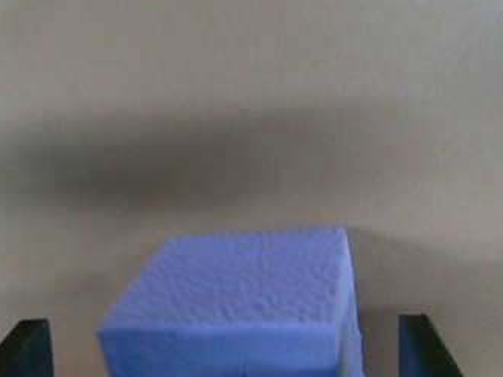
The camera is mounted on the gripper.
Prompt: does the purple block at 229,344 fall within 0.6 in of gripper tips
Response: no

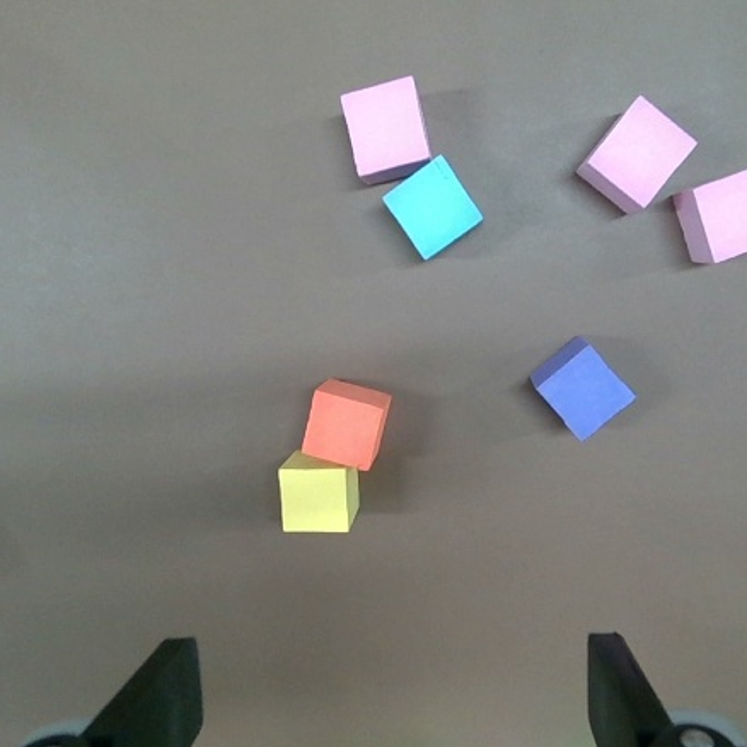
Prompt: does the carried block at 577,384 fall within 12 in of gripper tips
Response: no

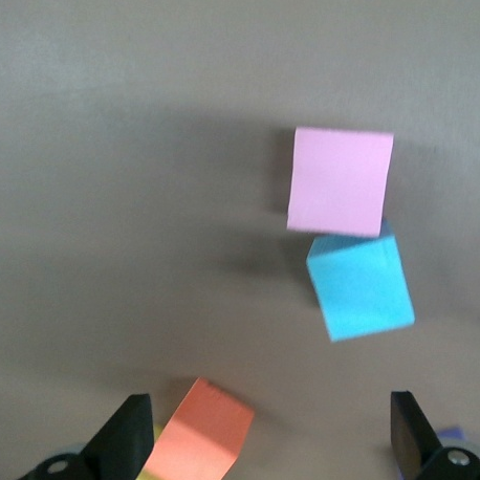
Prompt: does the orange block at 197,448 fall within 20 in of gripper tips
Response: yes

